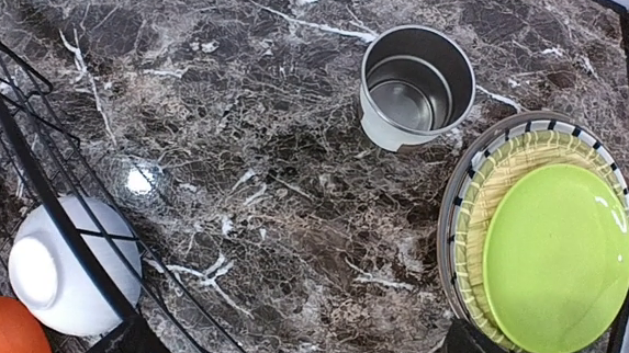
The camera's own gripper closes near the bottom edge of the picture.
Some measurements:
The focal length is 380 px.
The distance separating the lime-green plate at (557, 257) from the fingertips is 251 mm.
To aim the arm at the small white cup at (416, 89), jog it 102 mm to the right and 4 mm up.
Only counting the approach direction, the small white cup at (416, 89) is forward of the fingertip plane by 240 mm.
